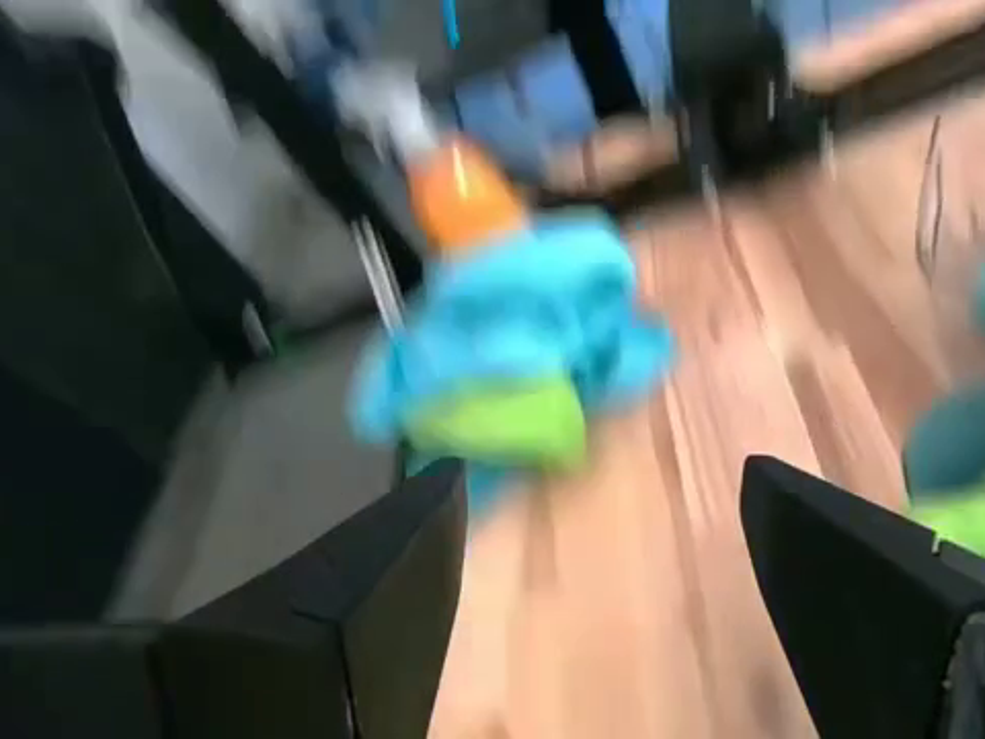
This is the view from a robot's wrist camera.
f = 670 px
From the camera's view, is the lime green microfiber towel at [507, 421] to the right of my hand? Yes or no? No
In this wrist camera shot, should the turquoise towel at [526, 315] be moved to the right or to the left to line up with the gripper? Right
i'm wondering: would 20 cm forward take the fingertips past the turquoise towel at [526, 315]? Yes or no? No
